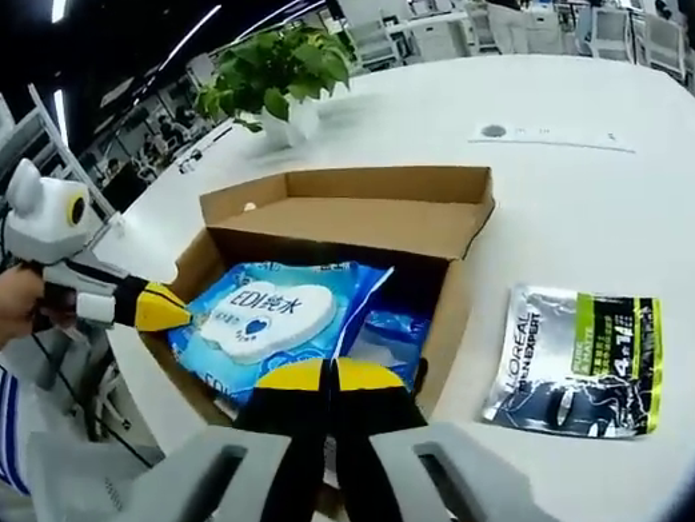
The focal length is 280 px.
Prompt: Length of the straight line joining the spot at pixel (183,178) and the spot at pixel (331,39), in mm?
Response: 781 mm

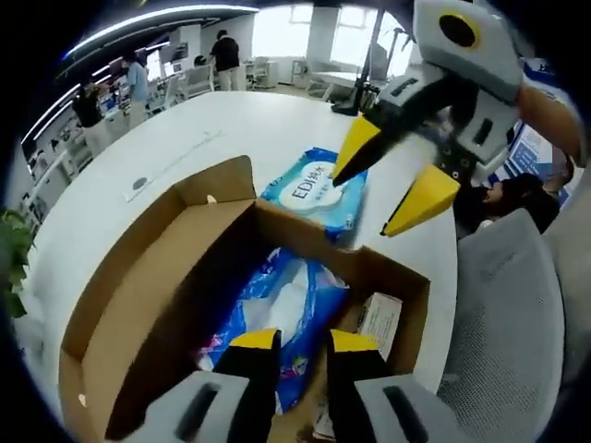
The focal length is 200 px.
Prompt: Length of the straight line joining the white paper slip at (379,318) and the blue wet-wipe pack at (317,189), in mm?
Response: 166 mm

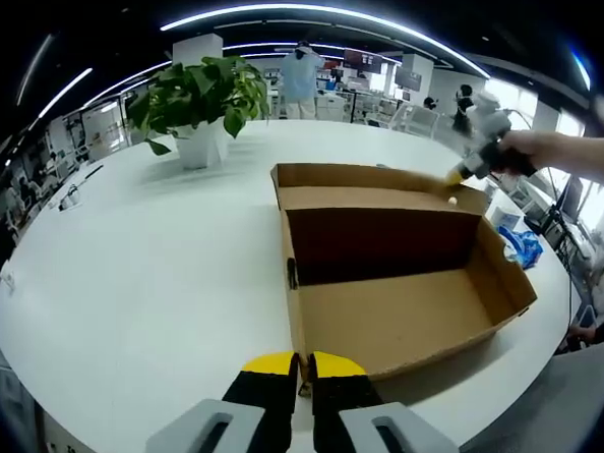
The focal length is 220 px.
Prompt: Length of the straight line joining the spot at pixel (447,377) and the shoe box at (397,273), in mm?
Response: 148 mm

